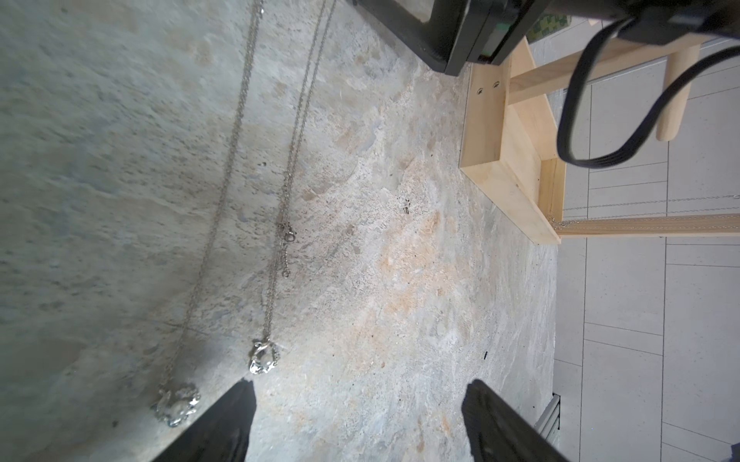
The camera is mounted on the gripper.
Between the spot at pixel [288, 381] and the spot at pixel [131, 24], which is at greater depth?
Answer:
the spot at pixel [288, 381]
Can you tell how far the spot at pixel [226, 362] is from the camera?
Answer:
~11.3 centimetres
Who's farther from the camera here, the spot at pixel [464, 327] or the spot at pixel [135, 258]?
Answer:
the spot at pixel [464, 327]
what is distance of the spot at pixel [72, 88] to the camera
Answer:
~8.1 centimetres
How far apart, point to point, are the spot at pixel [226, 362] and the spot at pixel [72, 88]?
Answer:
~10.5 centimetres
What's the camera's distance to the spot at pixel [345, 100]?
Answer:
~15.6 centimetres
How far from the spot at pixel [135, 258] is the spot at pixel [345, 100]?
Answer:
~12.9 centimetres
